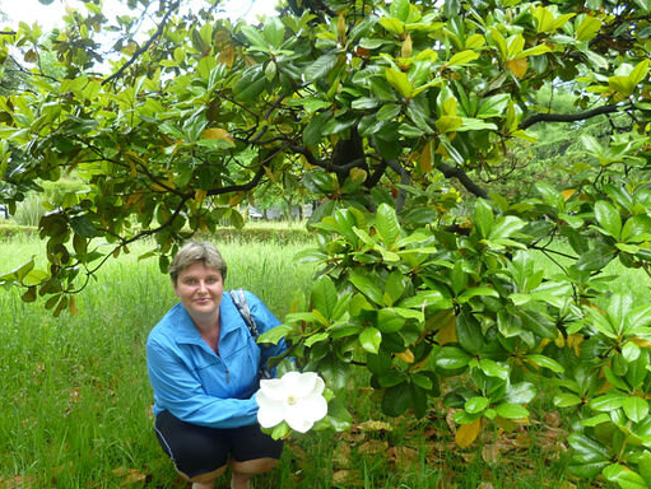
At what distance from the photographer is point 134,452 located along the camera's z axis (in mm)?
2272

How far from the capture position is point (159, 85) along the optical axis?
2231 millimetres

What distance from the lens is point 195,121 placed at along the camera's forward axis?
1.62 meters

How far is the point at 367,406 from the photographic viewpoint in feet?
8.83

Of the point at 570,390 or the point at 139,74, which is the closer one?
the point at 570,390

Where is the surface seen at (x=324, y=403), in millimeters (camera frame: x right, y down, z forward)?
(-3, 369, 1159)

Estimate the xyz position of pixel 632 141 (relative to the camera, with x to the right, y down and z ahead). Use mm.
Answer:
(848, -282, 1396)

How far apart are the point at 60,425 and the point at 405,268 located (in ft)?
6.42

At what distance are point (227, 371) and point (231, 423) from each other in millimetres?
253

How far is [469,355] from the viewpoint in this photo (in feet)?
4.40

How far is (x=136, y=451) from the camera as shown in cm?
229

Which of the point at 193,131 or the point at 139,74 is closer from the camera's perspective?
the point at 193,131

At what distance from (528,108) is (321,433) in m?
1.68

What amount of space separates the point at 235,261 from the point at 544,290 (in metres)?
4.44

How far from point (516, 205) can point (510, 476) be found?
1.25m

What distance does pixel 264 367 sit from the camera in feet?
6.82

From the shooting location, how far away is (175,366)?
74.0 inches

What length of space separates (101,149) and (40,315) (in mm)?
2165

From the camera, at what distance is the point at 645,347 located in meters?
1.22

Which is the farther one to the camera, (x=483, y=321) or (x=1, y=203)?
(x=1, y=203)

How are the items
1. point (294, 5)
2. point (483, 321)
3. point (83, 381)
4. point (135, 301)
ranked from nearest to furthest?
point (483, 321) < point (294, 5) < point (83, 381) < point (135, 301)

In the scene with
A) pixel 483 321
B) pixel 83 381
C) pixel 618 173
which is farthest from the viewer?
pixel 83 381

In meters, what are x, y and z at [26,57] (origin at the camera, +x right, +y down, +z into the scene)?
(-1.65, -1.02, 2.78)
